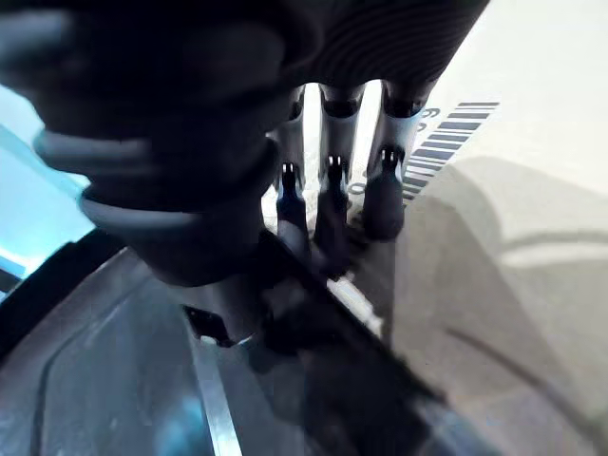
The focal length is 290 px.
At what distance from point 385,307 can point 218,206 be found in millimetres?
75

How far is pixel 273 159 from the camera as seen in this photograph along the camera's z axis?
0.209ft

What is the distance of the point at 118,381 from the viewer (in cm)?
15.4

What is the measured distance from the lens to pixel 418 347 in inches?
3.65

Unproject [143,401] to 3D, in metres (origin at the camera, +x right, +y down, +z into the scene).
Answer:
(-0.072, 0.077, 0.137)

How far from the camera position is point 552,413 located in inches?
2.64

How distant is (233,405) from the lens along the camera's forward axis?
0.365 ft

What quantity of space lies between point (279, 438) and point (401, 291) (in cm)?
6.5

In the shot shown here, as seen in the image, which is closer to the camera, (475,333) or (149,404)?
(475,333)

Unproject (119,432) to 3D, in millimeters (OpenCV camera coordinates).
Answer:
(-83, 92, 136)

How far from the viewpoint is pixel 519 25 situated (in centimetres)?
15.7

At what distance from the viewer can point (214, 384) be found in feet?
0.402

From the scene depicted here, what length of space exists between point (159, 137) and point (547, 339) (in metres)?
0.102

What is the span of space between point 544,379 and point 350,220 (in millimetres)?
86

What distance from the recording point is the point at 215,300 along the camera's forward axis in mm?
76

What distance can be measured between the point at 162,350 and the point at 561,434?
0.160 m

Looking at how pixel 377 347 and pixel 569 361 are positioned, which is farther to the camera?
pixel 377 347

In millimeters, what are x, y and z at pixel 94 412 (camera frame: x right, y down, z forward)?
(-105, 91, 150)

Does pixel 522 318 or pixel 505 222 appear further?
pixel 505 222

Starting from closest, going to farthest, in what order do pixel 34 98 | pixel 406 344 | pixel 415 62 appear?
pixel 34 98 < pixel 415 62 < pixel 406 344

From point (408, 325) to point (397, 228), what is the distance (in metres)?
0.039

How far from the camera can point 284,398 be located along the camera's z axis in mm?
103

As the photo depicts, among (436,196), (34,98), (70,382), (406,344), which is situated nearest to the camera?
(34,98)
